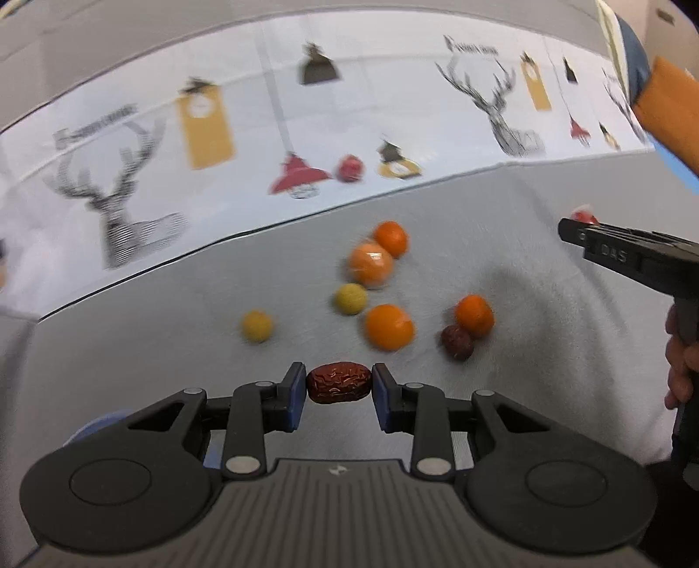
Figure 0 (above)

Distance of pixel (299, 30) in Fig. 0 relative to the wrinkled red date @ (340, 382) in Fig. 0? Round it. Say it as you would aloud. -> Eighteen inches.
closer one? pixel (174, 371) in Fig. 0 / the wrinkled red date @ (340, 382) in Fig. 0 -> The wrinkled red date @ (340, 382) in Fig. 0.
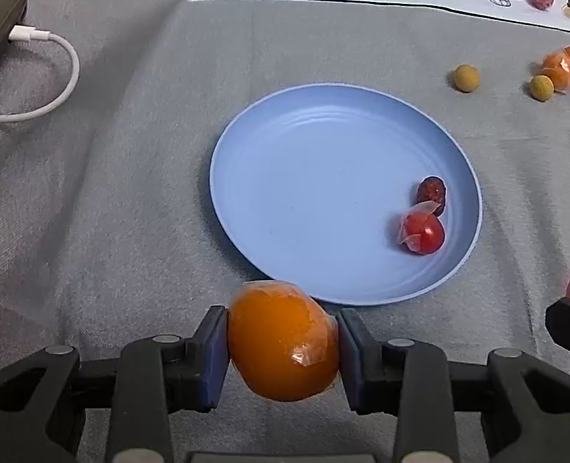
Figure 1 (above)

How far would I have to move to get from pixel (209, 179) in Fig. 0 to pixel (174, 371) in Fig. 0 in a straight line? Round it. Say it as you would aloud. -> Ten inches.
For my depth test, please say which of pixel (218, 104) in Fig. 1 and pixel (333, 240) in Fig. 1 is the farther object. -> Pixel (218, 104) in Fig. 1.
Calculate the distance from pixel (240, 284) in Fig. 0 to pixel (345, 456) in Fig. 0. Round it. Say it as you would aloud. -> Eight inches.
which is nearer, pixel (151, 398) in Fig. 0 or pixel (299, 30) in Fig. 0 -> Pixel (151, 398) in Fig. 0.
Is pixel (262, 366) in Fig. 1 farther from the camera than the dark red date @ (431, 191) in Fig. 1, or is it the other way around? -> The dark red date @ (431, 191) in Fig. 1.
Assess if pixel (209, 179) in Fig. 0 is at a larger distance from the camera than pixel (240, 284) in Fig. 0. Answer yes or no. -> Yes.
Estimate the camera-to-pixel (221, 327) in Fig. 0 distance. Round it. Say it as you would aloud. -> Eleven inches.
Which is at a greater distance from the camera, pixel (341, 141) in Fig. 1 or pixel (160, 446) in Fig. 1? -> Pixel (341, 141) in Fig. 1.
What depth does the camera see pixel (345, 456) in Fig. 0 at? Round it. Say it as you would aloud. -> Eight inches.
